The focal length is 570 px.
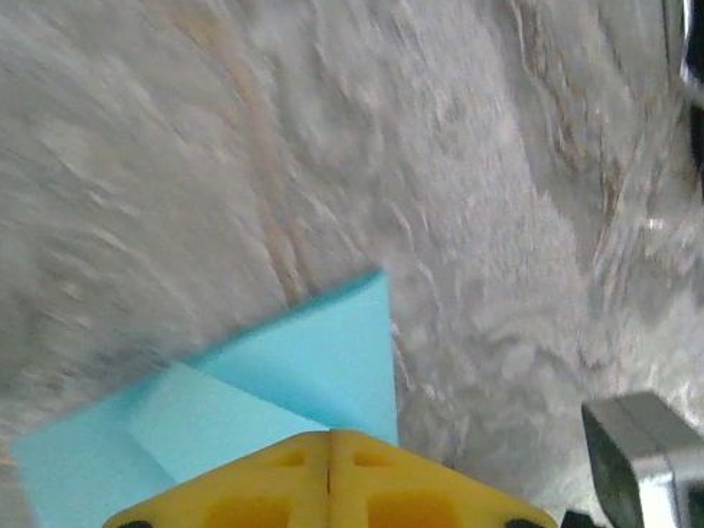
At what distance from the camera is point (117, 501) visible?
0.382 feet

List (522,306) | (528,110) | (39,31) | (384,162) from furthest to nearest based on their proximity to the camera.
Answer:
(522,306)
(528,110)
(384,162)
(39,31)

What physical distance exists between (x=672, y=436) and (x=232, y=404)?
4.88 inches

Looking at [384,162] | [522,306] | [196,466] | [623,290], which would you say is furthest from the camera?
[623,290]

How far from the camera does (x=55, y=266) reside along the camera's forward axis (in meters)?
0.098

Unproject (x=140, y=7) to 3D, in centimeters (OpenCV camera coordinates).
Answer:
(-3.8, -4.6, 9.8)

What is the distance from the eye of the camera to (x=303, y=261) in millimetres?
138

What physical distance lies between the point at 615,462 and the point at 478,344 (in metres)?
0.055

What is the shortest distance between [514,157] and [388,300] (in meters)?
0.071

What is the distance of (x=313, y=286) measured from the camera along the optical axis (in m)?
0.142

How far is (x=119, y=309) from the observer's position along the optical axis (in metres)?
0.108

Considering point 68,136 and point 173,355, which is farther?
point 173,355

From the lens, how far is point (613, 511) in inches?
7.36

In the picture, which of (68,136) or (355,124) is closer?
(68,136)

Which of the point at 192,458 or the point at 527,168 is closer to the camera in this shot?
the point at 192,458

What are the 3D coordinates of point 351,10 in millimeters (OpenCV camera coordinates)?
(0, -60, 132)

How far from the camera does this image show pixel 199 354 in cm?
12.3

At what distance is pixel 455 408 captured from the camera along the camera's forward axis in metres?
0.202

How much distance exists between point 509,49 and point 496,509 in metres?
0.151

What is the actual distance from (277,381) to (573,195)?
151 millimetres

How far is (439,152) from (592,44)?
0.311 ft

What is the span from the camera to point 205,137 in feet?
0.369

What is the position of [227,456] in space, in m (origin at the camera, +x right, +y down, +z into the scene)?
(-0.030, 0.046, 0.135)
